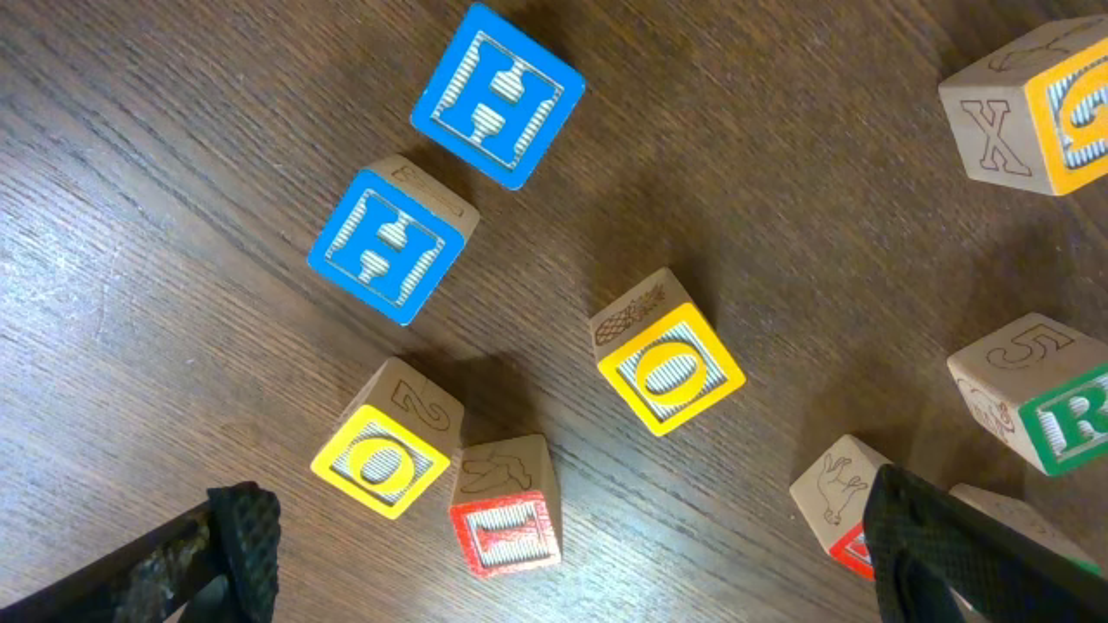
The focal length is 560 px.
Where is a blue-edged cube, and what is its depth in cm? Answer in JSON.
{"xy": [402, 224], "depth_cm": 13.6}
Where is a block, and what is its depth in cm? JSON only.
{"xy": [494, 106], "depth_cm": 12.6}
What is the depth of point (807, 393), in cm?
18.8
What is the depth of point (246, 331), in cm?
17.9
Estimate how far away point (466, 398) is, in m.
0.189
